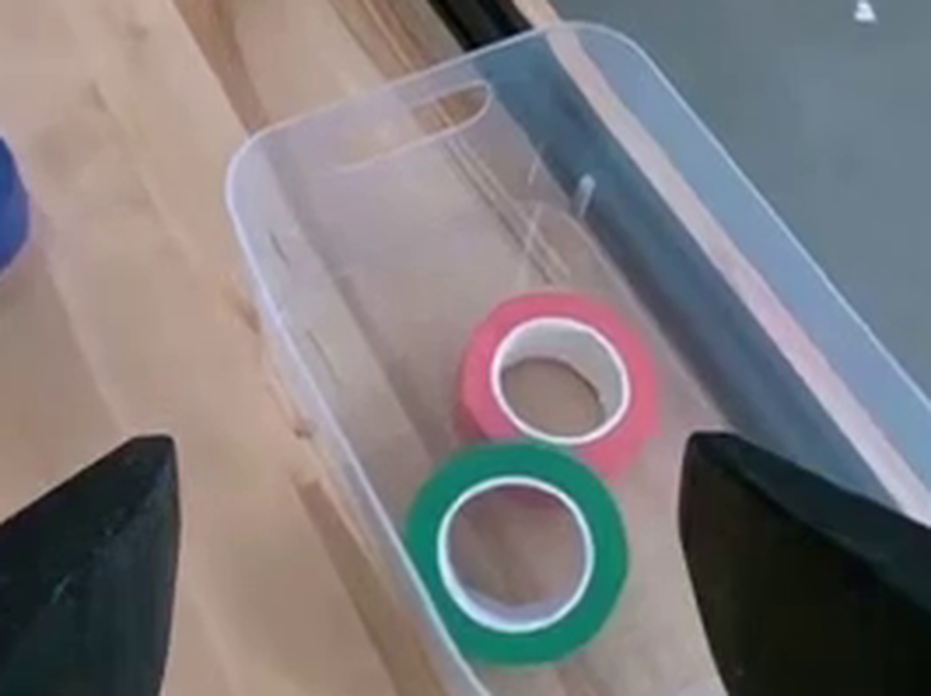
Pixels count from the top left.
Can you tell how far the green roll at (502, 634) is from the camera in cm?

30.7 cm.

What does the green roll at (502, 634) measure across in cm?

5.7 cm.

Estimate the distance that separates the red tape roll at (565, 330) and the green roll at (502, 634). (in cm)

10.0 cm.

